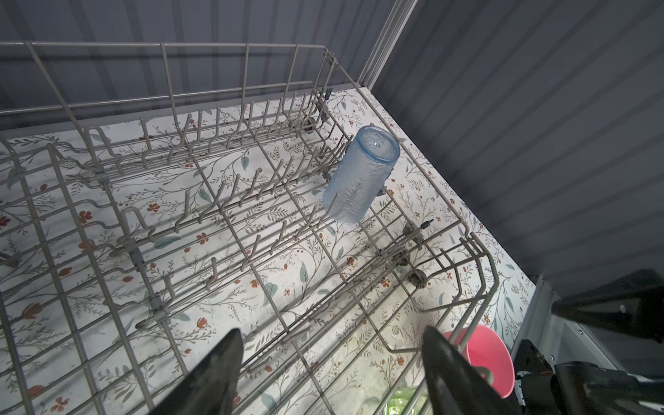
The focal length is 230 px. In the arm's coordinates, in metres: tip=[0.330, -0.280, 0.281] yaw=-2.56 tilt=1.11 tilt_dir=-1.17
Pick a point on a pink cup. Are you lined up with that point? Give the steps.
Pink cup: at (485, 352)
Spot straight below the gripper: (259, 370)
Gap right in the image ≈ 0.324 m
Gap up in the image ≈ 0.020 m
Image right, in the arm's axes = (cos(yaw), sin(yaw)) = (cos(-2.56), sin(-2.56)) = (-0.836, -0.549)
Image up, in the arm's axes = (-sin(yaw), cos(yaw)) = (0.549, -0.836)
Move = gap right × image right + gap up × image up = 0.324 × (-0.836, -0.549) + 0.020 × (0.549, -0.836) = (-0.260, -0.195) m
Goal = tip + move = (0.330, -0.280) + (-0.260, -0.195) = (0.070, -0.475) m
Distance to move = √((-0.260)² + (-0.195)²) = 0.325 m
Lined up (within 0.02 m)? 0.325 ≥ 0.02, so no
